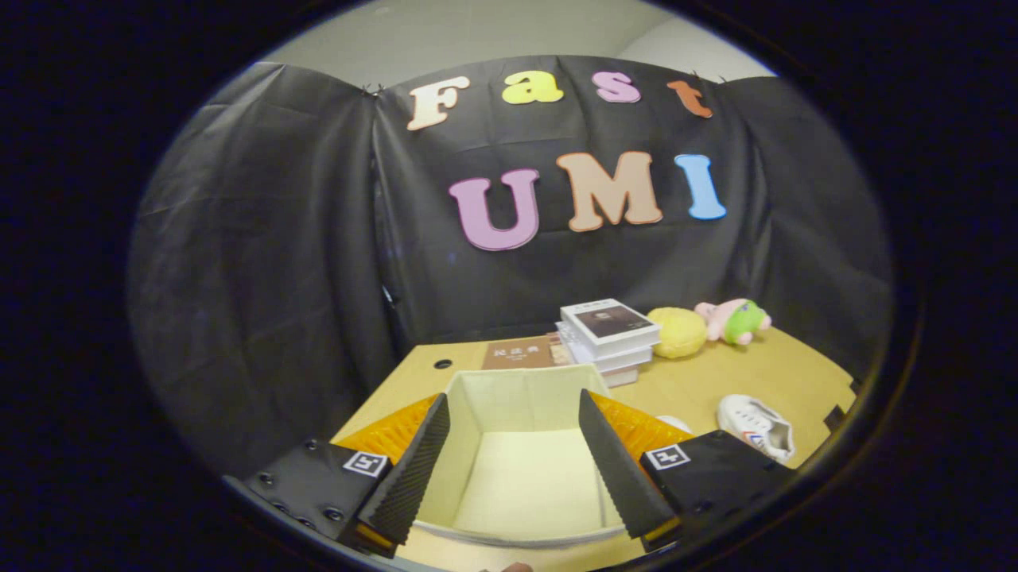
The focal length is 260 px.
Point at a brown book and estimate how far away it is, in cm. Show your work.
Pixel: (518, 353)
Edge pixels: (484, 357), (551, 350)
Span in pixels = sqrt((551 - 484)^2 + (357 - 350)^2) = 67 px
Physical span: about 18.1 cm
Distance from the camera = focal length * physical span / span in pixels = 260 * 18.1 / 67 = 70.2 cm
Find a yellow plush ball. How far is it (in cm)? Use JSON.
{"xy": [678, 333], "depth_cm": 53.0}
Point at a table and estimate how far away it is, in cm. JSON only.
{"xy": [716, 381], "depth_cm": 41.5}
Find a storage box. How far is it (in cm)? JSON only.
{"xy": [517, 445], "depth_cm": 34.6}
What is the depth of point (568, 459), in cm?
30.2
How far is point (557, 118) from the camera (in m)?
0.777
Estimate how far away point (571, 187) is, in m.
0.862
